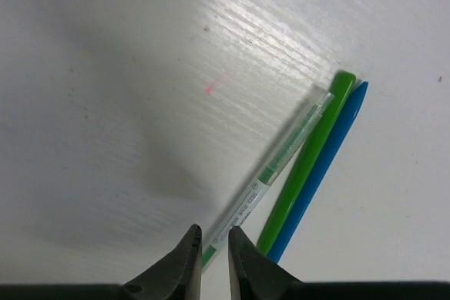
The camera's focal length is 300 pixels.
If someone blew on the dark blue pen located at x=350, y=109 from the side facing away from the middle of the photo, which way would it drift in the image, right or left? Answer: left
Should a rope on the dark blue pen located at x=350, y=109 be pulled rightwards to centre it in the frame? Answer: no
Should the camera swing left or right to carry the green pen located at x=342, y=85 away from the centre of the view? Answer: left
